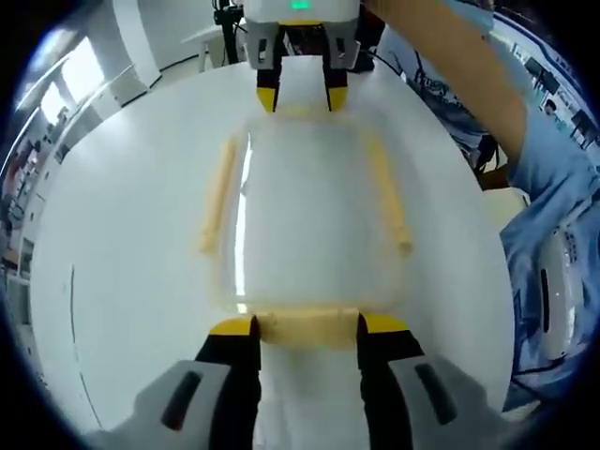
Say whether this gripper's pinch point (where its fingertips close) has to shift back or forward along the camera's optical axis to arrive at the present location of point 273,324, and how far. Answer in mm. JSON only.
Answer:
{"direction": "back", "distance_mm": 20}

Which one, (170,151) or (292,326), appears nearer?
(292,326)

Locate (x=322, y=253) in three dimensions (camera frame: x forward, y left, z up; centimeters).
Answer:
(14.2, -1.3, -2.1)

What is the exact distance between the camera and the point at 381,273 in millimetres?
135

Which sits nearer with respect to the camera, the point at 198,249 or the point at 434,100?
the point at 198,249

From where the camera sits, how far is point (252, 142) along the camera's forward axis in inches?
7.48

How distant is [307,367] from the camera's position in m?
0.11

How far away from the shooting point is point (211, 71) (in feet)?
1.00

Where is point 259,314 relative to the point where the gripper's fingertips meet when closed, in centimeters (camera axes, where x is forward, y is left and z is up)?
(-1.8, 2.5, -0.3)

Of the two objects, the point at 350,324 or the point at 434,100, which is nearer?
the point at 350,324

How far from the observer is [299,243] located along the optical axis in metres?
0.14

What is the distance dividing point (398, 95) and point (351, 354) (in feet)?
1.14

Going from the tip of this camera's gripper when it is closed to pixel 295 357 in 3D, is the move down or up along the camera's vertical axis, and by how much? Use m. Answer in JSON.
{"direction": "down", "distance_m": 0.039}

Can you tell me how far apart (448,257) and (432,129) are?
0.18 m

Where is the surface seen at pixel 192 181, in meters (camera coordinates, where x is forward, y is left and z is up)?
(0.172, 0.113, 0.042)

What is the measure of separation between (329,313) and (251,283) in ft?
0.19

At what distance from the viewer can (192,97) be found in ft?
0.83

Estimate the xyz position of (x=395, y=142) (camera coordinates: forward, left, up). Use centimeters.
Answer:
(19.1, -10.0, 9.0)

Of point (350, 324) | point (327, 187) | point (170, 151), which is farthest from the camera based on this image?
point (170, 151)

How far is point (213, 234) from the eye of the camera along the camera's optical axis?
148 mm

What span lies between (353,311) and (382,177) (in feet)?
0.40

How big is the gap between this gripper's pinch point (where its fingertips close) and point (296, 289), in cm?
1.0

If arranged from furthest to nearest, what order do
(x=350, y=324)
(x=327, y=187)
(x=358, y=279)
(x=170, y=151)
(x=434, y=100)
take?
(x=434, y=100) → (x=170, y=151) → (x=327, y=187) → (x=358, y=279) → (x=350, y=324)

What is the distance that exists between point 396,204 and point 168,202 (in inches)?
8.47

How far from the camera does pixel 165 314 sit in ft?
0.39

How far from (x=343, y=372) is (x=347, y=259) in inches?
3.29

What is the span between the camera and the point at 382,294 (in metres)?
0.13
